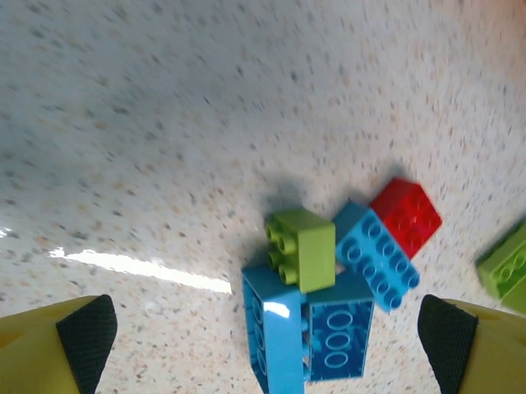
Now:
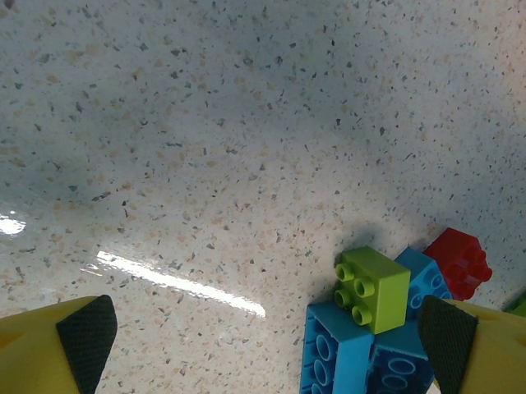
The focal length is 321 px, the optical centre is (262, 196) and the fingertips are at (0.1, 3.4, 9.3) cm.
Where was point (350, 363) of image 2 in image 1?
[278, 324]
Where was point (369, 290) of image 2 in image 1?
[290, 246]
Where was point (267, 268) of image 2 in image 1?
[186, 232]
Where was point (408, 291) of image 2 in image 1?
[338, 242]
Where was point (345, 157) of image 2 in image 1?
[255, 108]
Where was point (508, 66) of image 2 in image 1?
out of view
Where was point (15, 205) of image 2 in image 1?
out of view
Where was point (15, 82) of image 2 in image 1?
out of view
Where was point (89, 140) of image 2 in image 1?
out of view
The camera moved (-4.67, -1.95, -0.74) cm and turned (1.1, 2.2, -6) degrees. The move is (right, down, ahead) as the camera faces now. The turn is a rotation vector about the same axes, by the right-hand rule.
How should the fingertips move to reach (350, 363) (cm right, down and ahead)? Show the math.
Match in image 1: (278, 324)
Lens distortion: small
Without the rotation = (278, 324) rotated by (-1.1, -2.2, 6) degrees = (252, 331)
Disparity in x = 252 - 350 = -98 px
Pixels from centre = 252 - 262 = -10 px
Depth = (focal length * move right - pixels from centre * move ahead) / disparity = (321 * (-4.67) - (-10) * (-0.74)) / (-98) = (-1499.07 - 7.4) / (-98) = -1506.47 / (-98) = 15.4 cm
Right of the camera = (x - centre x) * depth / focal length = (350 - 262) * 15.4 / 321 = 4.2 cm
Down from the camera = (y - centre y) * depth / focal length = (363 - 196) * 15.4 / 321 = 8.0 cm
From the fingertips = (right, down, depth) - fingertips = (4.2, 8.0, 15.4) - (0.1, 3.4, 9.3) = (4.1, 4.6, 6.1) cm
Would the fingertips close on that exact spot? no
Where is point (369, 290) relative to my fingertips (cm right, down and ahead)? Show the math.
Match in image 1: (290, 246)
Lens distortion: small
Without the rotation = (290, 246) rotated by (-1.1, -2.2, 6) degrees = (272, 254)
Disparity in x = 272 - 369 = -97 px
Pixels from centre = 272 - 262 = 10 px
Depth = (focal length * move right - pixels from centre * move ahead) / disparity = (321 * (-4.67) - 10 * (-0.74)) / (-97) = (-1499.07 - (-7.4)) / (-97) = -1491.67 / (-97) = 15.4 cm
Right of the camera = (x - centre x) * depth / focal length = (369 - 262) * 15.4 / 321 = 5.1 cm
Down from the camera = (y - centre y) * depth / focal length = (290 - 196) * 15.4 / 321 = 4.5 cm
From the fingertips = (right, down, depth) - fingertips = (5.1, 4.5, 15.4) - (0.1, 3.4, 9.3) = (5.0, 1.1, 6.1) cm
Would the fingertips close on that exact spot? no
